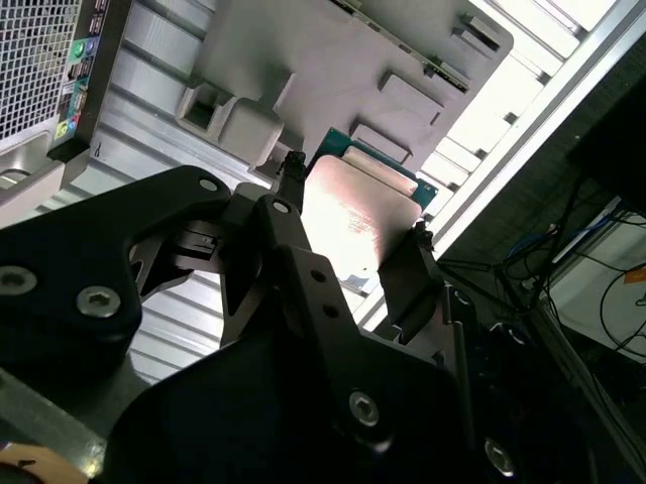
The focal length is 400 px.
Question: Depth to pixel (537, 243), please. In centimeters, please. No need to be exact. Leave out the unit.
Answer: 128

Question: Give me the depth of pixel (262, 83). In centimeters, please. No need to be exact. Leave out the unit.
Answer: 34

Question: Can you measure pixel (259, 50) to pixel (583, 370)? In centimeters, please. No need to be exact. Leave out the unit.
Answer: 122

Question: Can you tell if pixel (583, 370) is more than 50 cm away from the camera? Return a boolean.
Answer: True

